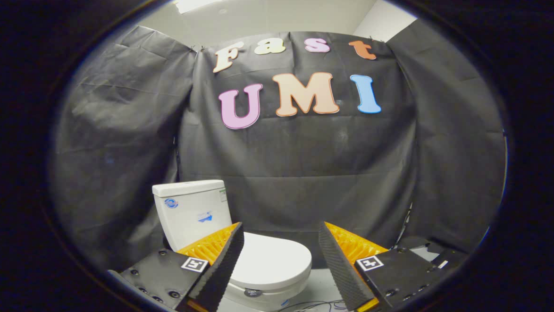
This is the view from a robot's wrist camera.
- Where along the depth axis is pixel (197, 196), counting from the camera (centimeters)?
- Approximately 55.3 centimeters.
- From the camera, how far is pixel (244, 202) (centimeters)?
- Approximately 85.3 centimeters.
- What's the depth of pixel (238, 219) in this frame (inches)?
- Approximately 33.7 inches.
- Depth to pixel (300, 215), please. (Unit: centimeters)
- Approximately 77.7 centimeters.
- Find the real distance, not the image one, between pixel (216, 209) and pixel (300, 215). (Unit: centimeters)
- Approximately 44.0 centimeters.
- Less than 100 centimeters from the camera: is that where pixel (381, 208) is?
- Yes.
